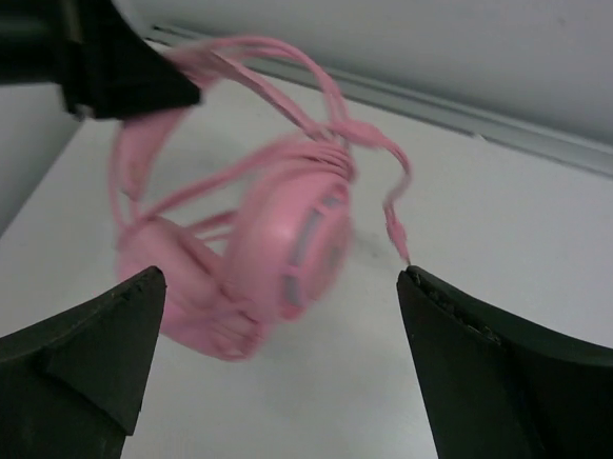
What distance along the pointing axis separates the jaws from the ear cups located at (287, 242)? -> 44 mm.
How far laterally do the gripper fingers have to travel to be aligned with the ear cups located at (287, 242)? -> 3 mm right.
